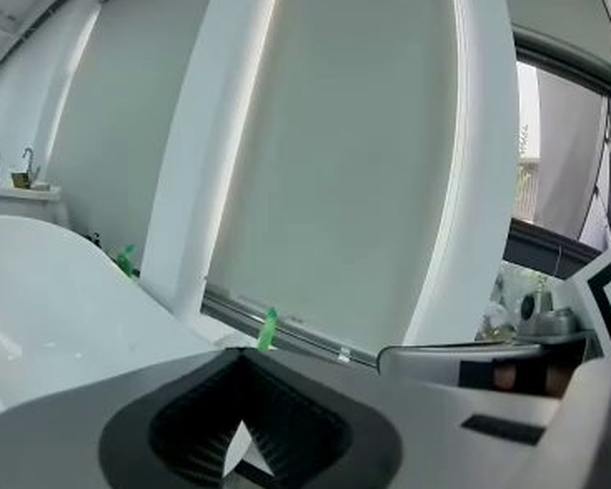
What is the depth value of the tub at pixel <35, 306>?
From the lens, the tub at pixel <35, 306> is about 64.1 cm away.
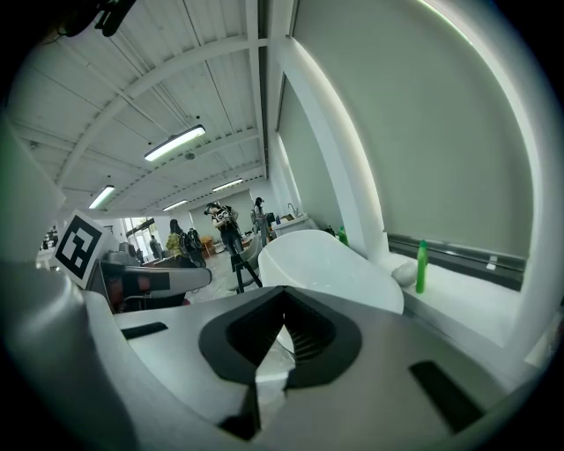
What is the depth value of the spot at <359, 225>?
From the lens, the spot at <359, 225> is about 73.8 cm away.
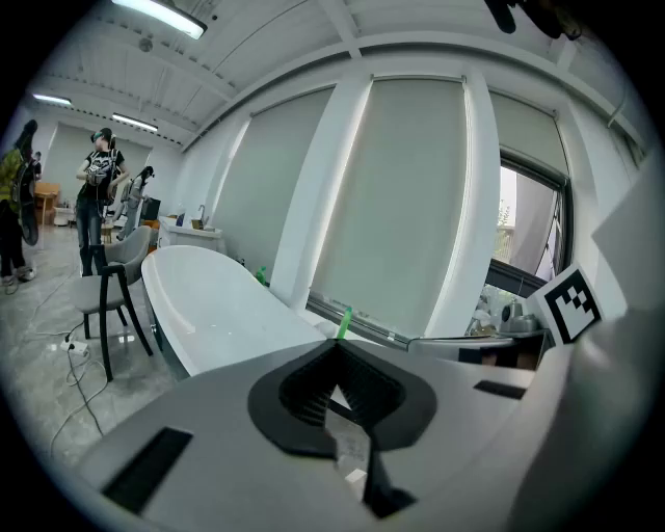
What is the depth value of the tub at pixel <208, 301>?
From the lens, the tub at pixel <208, 301> is about 92.2 cm away.
